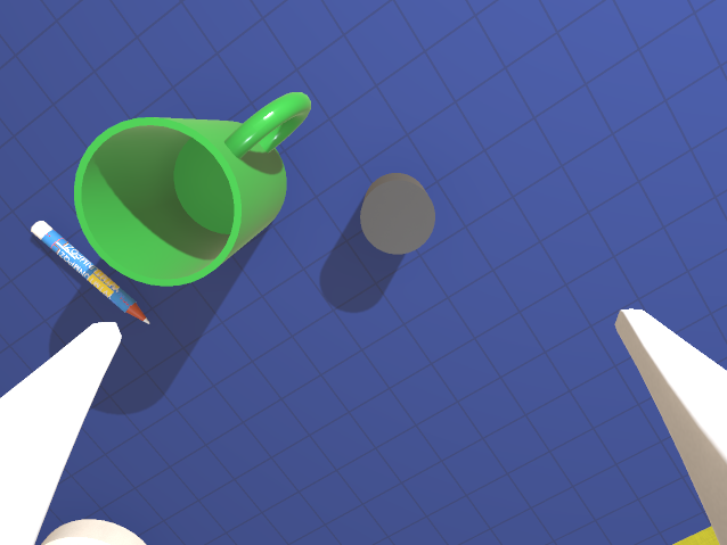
Input: In this photo, does the cylinder at (397, 214) lie less than 58 centimeters from the point the shot was taken from?
Output: yes
Input: How far does the pen at (87, 270) lie from the point of view of this shot? Report lengths in cm. Number only.
Output: 32.3
Input: Measure pixel (487, 404) to the pen at (87, 270), straight line. Report lengths in cm. Number only.
Output: 26.2
